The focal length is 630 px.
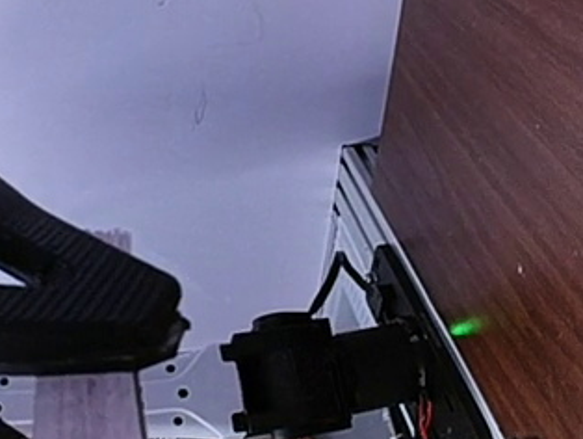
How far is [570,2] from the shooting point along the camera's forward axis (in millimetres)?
265

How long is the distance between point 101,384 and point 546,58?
0.922 ft

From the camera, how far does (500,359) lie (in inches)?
14.59

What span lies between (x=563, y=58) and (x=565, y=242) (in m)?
0.091

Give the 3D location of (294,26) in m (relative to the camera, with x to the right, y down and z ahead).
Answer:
(0.003, -0.157, 0.501)

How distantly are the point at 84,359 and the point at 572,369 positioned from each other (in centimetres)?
28.8

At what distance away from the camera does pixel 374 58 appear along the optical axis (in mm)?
539

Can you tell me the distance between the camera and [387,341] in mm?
451

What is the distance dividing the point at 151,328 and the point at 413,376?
0.395 meters

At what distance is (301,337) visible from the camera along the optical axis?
423mm

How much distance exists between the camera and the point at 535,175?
31.8 centimetres

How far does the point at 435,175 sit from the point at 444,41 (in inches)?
3.70

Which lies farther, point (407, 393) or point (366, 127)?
point (366, 127)

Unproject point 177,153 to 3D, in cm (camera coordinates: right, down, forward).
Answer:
(-10.4, -5.9, 56.6)

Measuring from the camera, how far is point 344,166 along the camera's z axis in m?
0.610

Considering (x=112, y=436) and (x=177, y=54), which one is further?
(x=177, y=54)

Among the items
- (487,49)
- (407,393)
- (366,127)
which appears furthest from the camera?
(366,127)

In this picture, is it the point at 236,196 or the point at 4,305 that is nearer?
the point at 4,305

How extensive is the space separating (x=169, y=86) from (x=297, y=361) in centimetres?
25.3

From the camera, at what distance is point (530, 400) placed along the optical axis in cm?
34.2

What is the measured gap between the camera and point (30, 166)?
536 mm

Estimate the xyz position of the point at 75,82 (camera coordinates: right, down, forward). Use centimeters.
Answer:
(-17.9, -11.0, 49.2)

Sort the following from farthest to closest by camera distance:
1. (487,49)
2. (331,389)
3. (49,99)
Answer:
(49,99), (331,389), (487,49)
